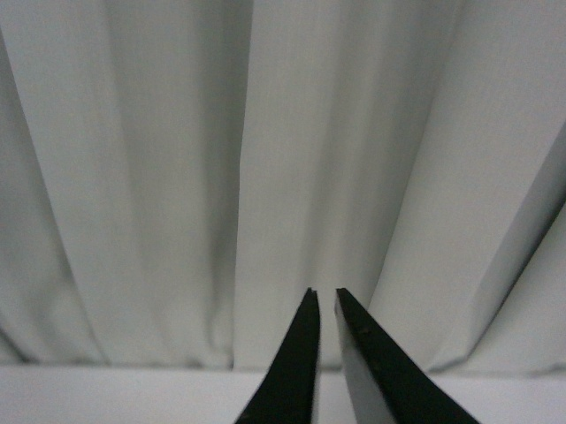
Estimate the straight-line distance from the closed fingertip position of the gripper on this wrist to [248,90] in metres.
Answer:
0.156

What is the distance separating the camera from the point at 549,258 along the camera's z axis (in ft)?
0.894

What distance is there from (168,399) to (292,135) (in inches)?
12.22

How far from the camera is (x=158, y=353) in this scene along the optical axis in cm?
37.5

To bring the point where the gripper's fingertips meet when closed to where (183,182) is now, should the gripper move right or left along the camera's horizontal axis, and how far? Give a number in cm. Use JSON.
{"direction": "left", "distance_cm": 8.0}

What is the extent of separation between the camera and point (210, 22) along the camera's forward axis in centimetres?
21.4

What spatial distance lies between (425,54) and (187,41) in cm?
15.0

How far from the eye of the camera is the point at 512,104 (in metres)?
0.208

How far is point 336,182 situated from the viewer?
254 mm

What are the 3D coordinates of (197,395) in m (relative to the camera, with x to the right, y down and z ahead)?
(-0.092, 0.193, 0.376)

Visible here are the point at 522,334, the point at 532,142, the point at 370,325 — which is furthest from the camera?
the point at 522,334

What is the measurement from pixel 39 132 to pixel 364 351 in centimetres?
24.5

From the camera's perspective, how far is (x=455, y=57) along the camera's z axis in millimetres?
218

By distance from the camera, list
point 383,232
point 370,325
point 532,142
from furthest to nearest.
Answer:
1. point 383,232
2. point 532,142
3. point 370,325

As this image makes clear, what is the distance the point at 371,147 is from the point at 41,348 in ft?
1.281

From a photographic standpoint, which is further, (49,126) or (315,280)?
(315,280)

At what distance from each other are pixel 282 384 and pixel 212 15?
21.8cm

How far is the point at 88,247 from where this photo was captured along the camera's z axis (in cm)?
27.7

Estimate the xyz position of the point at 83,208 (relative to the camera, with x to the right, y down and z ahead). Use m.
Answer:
(-0.147, -0.005, 0.257)

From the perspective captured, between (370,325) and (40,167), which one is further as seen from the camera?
(40,167)

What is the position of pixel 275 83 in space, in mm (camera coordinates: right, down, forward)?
(-5, -82, 216)

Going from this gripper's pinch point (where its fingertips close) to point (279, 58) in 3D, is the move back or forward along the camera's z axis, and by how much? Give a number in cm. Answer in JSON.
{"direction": "forward", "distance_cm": 10.8}

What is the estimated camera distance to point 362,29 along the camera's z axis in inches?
8.42

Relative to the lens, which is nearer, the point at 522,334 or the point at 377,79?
the point at 377,79

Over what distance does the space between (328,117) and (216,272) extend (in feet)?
0.530

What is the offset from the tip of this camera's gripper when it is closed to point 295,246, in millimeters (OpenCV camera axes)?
(2, 2, 181)

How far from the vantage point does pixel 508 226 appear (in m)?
0.251
